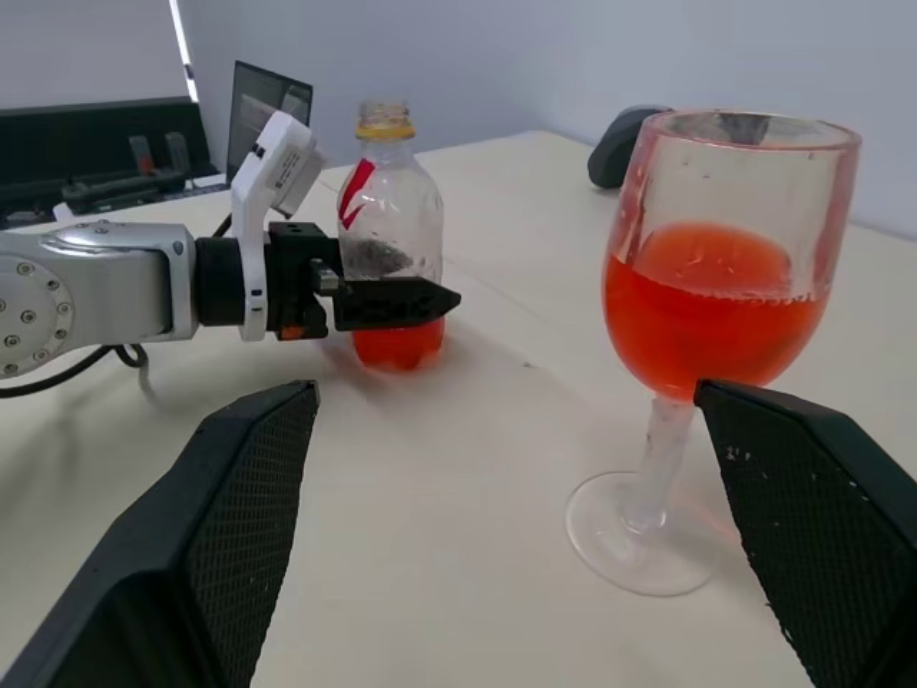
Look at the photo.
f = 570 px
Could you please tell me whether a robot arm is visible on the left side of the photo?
Yes, it is.
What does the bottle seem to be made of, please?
It seems to be made of clear plastic.
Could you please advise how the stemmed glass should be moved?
Please grip it gently and keep it upright and level so that nothing spills.
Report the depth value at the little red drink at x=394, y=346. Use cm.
35.6 cm.
